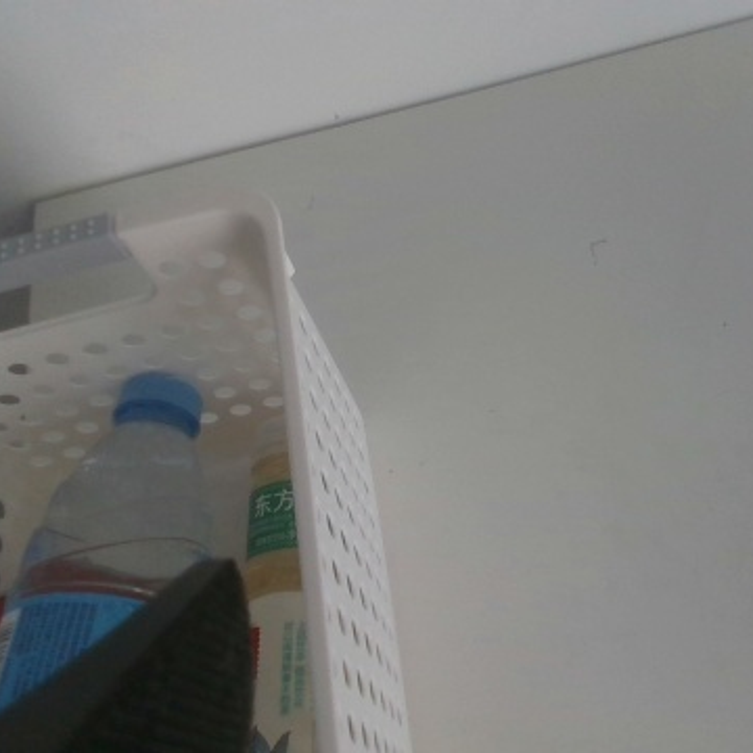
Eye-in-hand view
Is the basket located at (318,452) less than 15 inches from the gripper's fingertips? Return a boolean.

true

